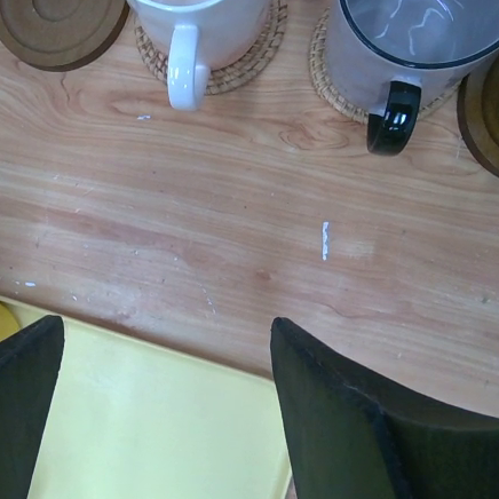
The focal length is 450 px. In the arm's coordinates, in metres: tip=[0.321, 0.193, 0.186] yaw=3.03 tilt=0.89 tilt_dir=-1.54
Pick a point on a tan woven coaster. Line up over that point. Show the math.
Tan woven coaster: pixel (229, 78)
Where the gripper would land: (216, 301)
Offset right in the picture: about 0.010 m
Offset up in the picture: about 0.155 m
Picture right, in the arm's axes = (cos(yaw), sin(yaw)) = (cos(3.03), sin(3.03)) = (-0.994, 0.111)
Picture up, in the arm's axes = (-sin(yaw), cos(yaw)) = (-0.111, -0.994)
Move = offset right * picture right + offset up * picture up = 0.010 * (-0.994, 0.111) + 0.155 * (-0.111, -0.994) = (-0.027, -0.153) m
New position = tip + move = (0.321, 0.193) + (-0.027, -0.153) = (0.294, 0.040) m
Length of the move = sqrt((-0.027)^2 + (-0.153)^2) = 0.155 m
Lined up before moving (within 0.02 m)? 0.155 >= 0.02, so no
